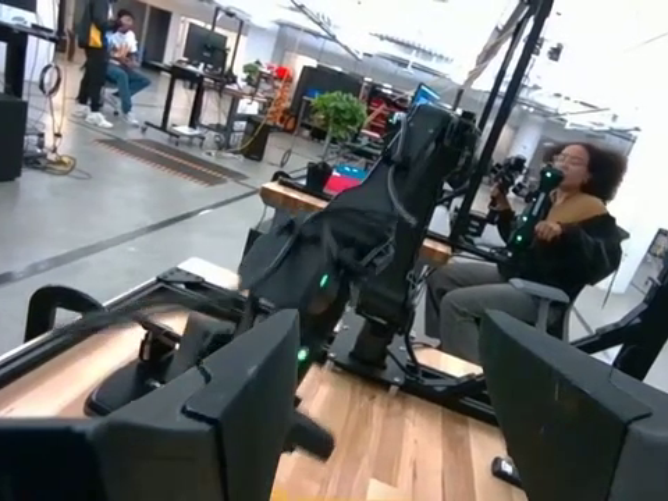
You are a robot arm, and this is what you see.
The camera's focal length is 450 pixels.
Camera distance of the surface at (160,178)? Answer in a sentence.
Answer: In camera coordinates, the surface at (160,178) has a depth of 4.347 m.
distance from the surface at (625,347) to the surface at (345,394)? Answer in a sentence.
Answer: The estimated distance from the surface at (345,394) to the surface at (625,347) is 0.405 m.
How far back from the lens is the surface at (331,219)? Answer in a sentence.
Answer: The distance from the camera to the surface at (331,219) is 0.351 m.
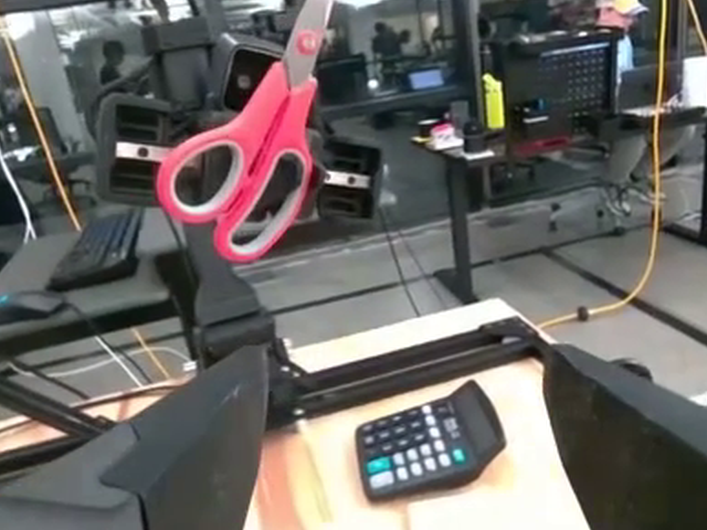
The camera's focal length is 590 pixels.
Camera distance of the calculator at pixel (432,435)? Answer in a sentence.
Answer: In camera coordinates, the calculator at pixel (432,435) has a depth of 0.616 m.
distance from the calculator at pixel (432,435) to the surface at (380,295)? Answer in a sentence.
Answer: The estimated distance from the surface at (380,295) to the calculator at pixel (432,435) is 2.619 m.
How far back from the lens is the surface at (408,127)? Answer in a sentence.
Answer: The distance from the camera to the surface at (408,127) is 3.682 m.
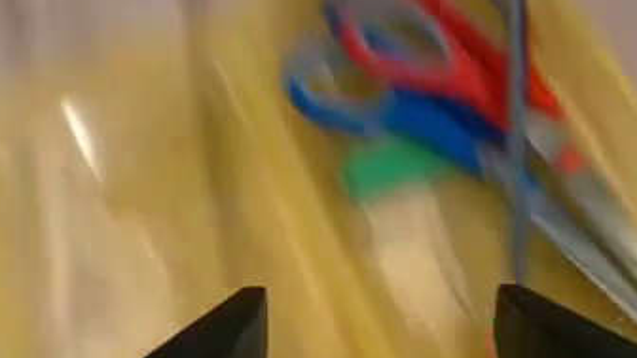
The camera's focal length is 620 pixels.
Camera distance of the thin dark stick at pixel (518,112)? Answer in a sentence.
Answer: In camera coordinates, the thin dark stick at pixel (518,112) has a depth of 0.254 m.
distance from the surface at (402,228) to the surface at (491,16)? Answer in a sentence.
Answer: The estimated distance from the surface at (491,16) to the surface at (402,228) is 0.103 m.
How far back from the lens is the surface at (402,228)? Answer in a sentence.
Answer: The distance from the camera to the surface at (402,228) is 0.263 m.
